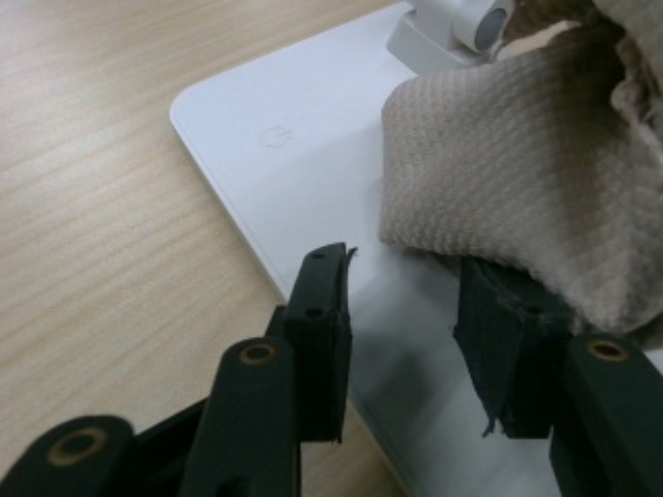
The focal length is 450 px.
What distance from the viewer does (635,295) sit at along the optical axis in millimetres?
68

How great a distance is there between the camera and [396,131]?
0.374 ft

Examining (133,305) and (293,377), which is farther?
(133,305)

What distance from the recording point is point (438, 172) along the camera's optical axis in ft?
0.303

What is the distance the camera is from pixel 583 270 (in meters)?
0.074

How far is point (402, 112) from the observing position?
11.0 centimetres

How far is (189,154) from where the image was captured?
156 millimetres

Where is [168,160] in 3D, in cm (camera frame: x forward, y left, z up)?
(17.0, 5.9, 3.2)

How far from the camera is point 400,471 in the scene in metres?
0.088

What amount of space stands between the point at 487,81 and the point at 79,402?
0.408 feet

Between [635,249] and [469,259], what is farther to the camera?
[469,259]

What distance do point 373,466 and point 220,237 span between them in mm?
84

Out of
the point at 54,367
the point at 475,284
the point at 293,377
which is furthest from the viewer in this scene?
the point at 54,367

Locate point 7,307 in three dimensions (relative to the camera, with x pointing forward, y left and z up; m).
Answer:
(0.137, 0.093, -0.017)

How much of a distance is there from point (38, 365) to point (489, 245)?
0.396ft

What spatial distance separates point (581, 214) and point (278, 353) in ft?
0.186

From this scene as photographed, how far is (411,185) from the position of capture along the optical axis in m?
0.101

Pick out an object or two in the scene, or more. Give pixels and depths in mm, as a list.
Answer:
- cloth (554, 177): 79 mm
